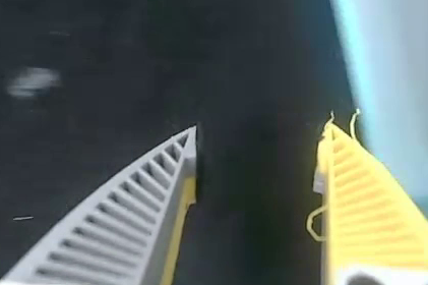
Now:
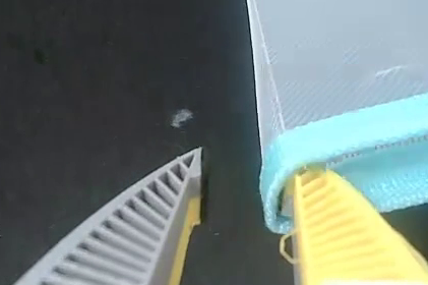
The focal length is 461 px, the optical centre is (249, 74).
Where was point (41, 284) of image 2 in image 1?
on the gripper
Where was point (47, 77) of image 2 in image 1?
out of view
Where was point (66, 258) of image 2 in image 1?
on the gripper
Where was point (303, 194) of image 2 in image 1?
on the gripper
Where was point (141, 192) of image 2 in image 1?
on the gripper
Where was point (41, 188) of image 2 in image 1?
out of view
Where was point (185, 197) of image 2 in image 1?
on the gripper
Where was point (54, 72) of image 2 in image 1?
out of view
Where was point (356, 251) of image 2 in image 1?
on the gripper
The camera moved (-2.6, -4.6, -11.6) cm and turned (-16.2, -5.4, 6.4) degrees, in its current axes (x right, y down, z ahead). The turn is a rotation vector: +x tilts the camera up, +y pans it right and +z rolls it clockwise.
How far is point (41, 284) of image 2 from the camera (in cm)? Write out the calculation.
In image 1: it moves with the camera, so can't triangulate
Estimated depth ≈ 7.8 cm
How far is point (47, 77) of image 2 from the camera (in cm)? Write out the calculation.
In image 1: out of view, so can't triangulate
Estimated depth ≈ 30.4 cm
